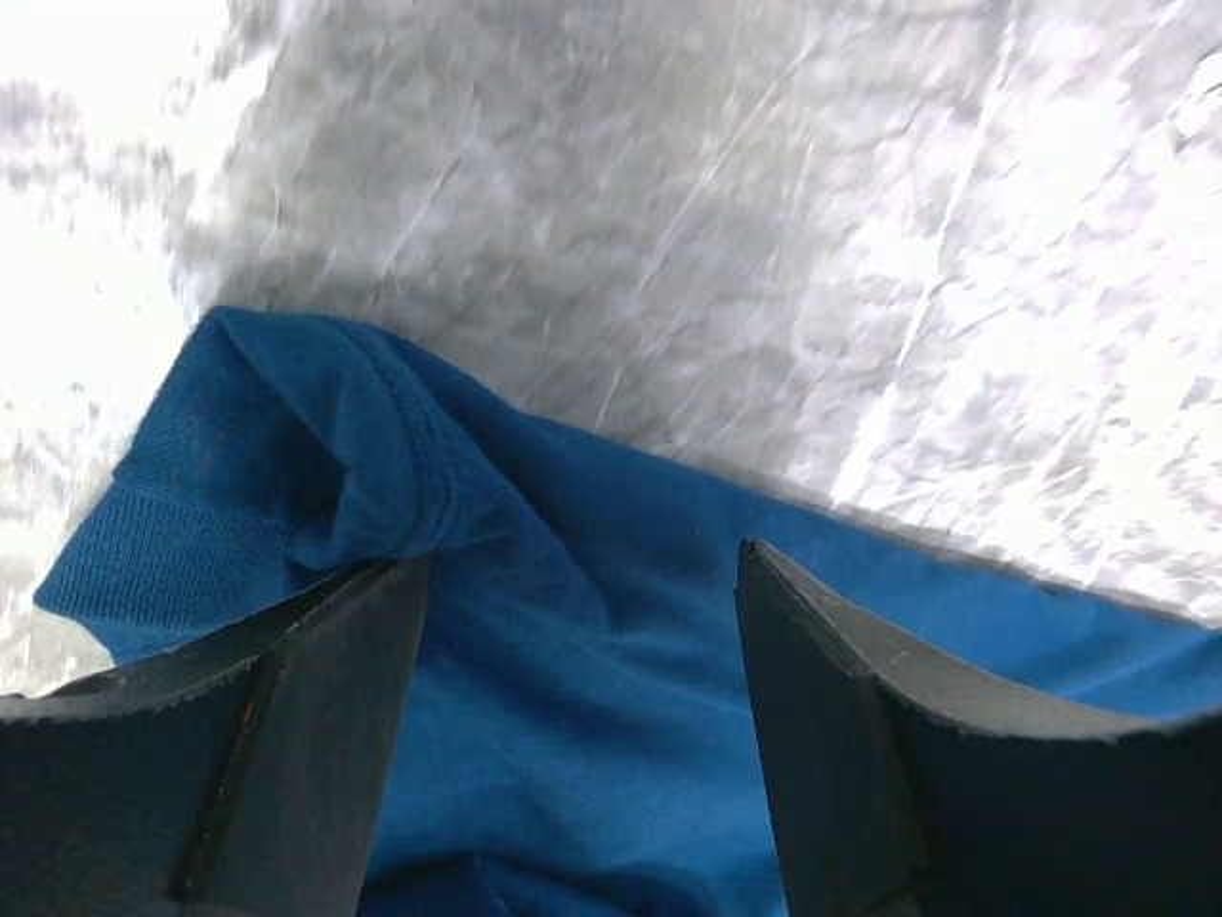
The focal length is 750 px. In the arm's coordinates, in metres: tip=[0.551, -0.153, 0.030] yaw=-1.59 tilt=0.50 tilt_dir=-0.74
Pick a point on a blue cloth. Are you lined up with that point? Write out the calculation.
Blue cloth: pixel (575, 778)
Where the gripper would land: (562, 522)
Offset right in the image ≈ -0.001 m
Offset up in the image ≈ -0.077 m
Image right, in the arm's axes = (cos(yaw), sin(yaw)) = (cos(-1.59), sin(-1.59)) = (-0.019, -1.000)
Image up, in the arm's axes = (-sin(yaw), cos(yaw)) = (1.000, -0.019)
Move = offset right * image right + offset up * image up = -0.001 * (-0.019, -1.000) + (-0.077) * (1.000, -0.019) = (-0.077, 0.002) m
Target = tip + move = (0.551, -0.153) + (-0.077, 0.002) = (0.474, -0.151) m
Distance to move = sqrt((-0.077)^2 + 0.002^2) = 0.077 m
Lined up (within 0.02 m)? 0.077 >= 0.02, so no
